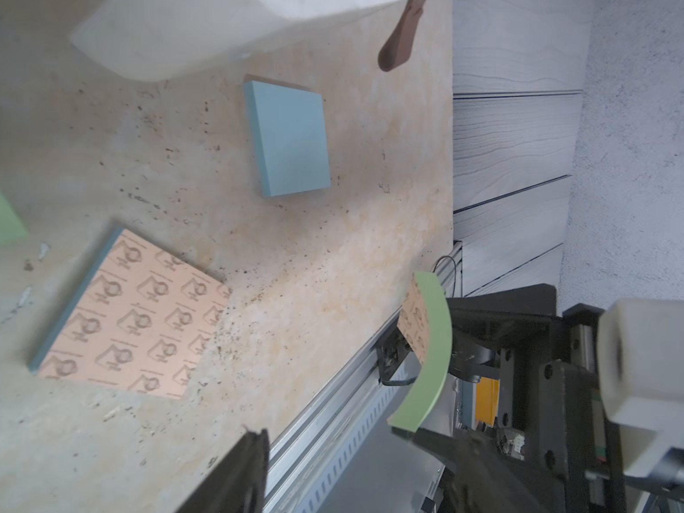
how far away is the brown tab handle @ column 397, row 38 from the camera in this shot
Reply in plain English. Roughly 16.8 cm from the viewpoint.
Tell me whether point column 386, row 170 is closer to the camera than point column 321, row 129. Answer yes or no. No
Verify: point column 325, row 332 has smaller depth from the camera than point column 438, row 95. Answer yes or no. Yes
